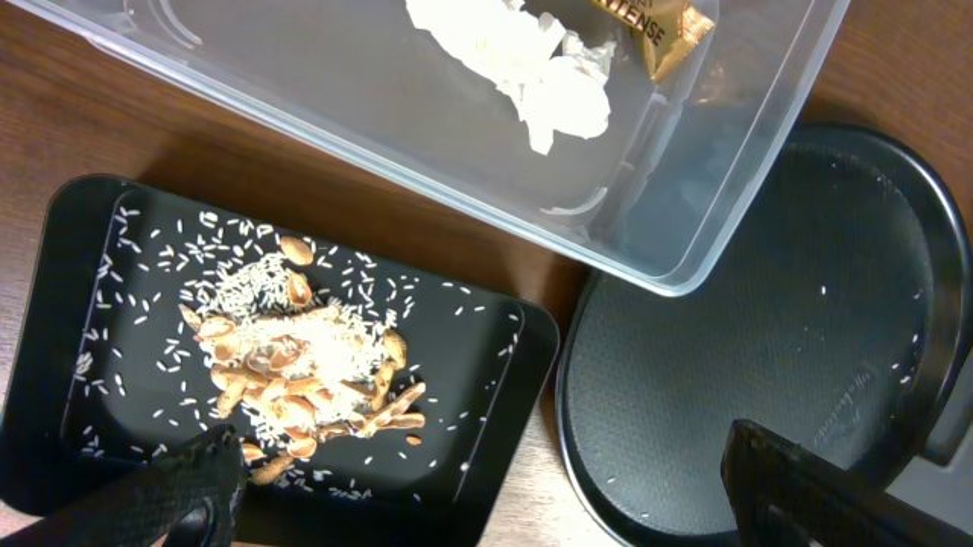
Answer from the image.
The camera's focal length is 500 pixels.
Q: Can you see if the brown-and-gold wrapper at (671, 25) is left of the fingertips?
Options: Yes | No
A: No
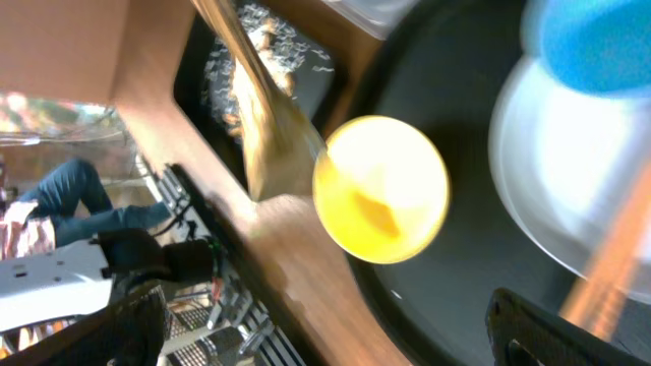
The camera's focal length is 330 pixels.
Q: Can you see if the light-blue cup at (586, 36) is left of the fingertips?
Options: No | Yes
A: No
